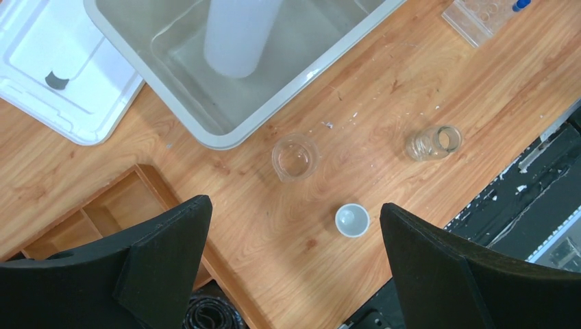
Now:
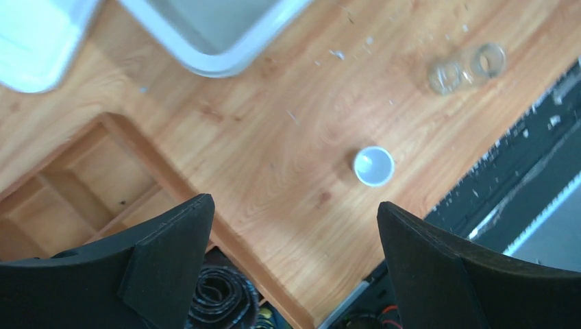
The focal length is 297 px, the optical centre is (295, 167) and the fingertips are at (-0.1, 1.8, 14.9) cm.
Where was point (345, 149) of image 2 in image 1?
[331, 203]
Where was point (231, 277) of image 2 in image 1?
[223, 308]
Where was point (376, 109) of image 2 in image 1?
[359, 171]
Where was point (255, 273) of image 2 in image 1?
[244, 307]
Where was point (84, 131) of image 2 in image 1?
[121, 178]
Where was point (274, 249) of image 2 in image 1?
[264, 287]
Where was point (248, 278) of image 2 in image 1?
[236, 309]
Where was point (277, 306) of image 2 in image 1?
out of view
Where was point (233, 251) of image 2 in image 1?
[227, 285]
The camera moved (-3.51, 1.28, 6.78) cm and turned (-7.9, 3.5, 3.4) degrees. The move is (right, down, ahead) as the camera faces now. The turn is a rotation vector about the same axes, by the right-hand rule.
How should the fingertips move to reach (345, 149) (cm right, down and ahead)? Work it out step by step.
In image 1: (331, 203)
Lens distortion: small
Corrected for the turn = (331, 203) rotated by (7.9, -3.5, -3.4) degrees = (313, 160)
Shift in x = 313 - 345 = -32 px
Pixels from centre = 313 - 295 = 18 px
Depth = (focal length × move right - pixels from centre × move ahead) / shift = (297 × (-3.51) - 18 × 6.78) / (-32) = (-1042.47 - 122.04) / (-32) = -1164.51 / (-32) = 36.4 cm
Right of the camera = (x - centre x) × depth / focal length = (345 - 295) × 36.4 / 297 = 6.1 cm
Down from the camera = (y - centre y) × depth / focal length = (149 - 167) × 36.4 / 297 = -2.2 cm
From the fingertips = (right, down, depth) - fingertips = (6.1, -2.2, 36.4) - (-0.1, 1.8, 14.9) = (6.2, -4.0, 21.5) cm
Would the fingertips close on that exact spot? no
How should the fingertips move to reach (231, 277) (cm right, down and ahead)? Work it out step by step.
In image 1: (223, 308)
Lens distortion: small
Corrected for the turn = (223, 308) rotated by (7.9, -3.5, -3.4) degrees = (215, 267)
Shift in x = 215 - 231 = -16 px
Pixels from centre = 215 - 295 = -80 px
Depth = (focal length × move right - pixels from centre × move ahead) / shift = (297 × (-3.51) - (-80) × 6.78) / (-16) = (-1042.47 - (-542.4)) / (-16) = -500.07 / (-16) = 31.3 cm
Right of the camera = (x - centre x) × depth / focal length = (231 - 295) × 31.3 / 297 = -6.7 cm
Down from the camera = (y - centre y) × depth / focal length = (277 - 167) × 31.3 / 297 = 11.6 cm
From the fingertips = (right, down, depth) - fingertips = (-6.7, 11.6, 31.3) - (-0.1, 1.8, 14.9) = (-6.6, 9.8, 16.4) cm
Would the fingertips close on that exact spot? no
